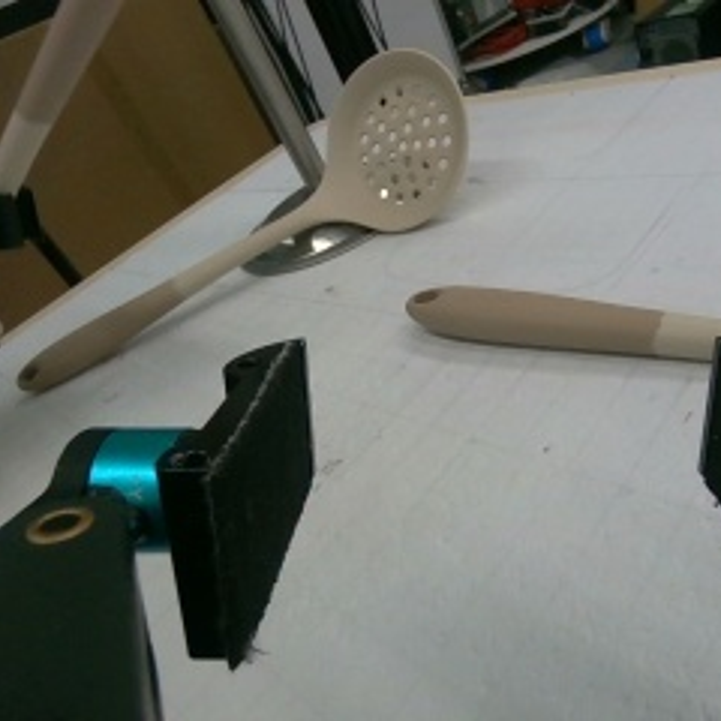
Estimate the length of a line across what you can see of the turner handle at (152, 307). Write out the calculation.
Actual span ~ 21.8 cm
Endpoints: (19, 385), (320, 210)
Apparent span = sqrt((320 - 19)**2 + (385 - 210)**2) = 348 px
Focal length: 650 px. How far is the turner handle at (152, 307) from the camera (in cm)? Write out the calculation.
Distance = focal length * actual span / apparent span = 650 * 21.8 / 348 = 40.7 cm
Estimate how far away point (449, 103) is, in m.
0.36
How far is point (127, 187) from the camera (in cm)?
183.1
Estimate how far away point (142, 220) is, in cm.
187.7
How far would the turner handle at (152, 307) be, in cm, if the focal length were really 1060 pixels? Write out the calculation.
Distance = focal length * actual span / apparent span = 1060 * 21.8 / 348 = 66.4 cm
